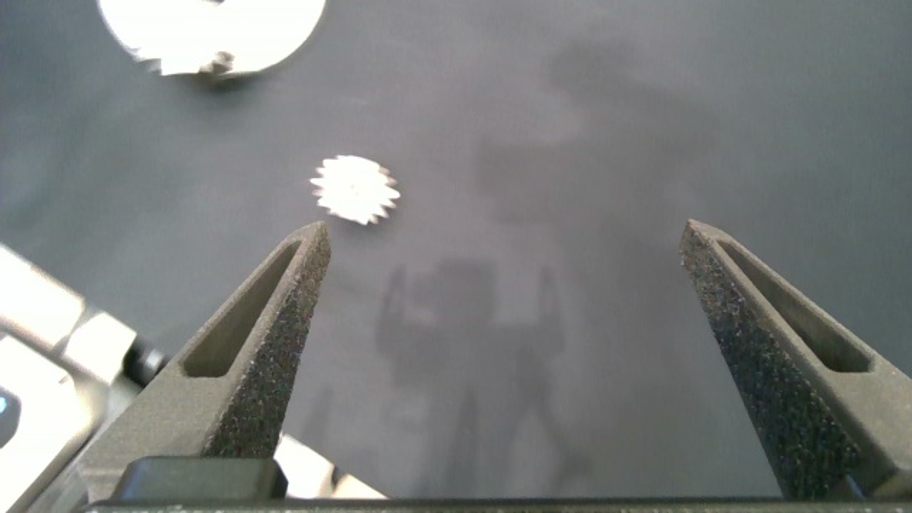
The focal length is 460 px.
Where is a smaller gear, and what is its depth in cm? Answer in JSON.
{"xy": [356, 188], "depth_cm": 30.1}
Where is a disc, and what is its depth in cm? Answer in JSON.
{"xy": [214, 29], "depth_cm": 32.2}
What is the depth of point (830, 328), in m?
0.085
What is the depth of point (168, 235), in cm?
32.5
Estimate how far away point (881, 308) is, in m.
0.330
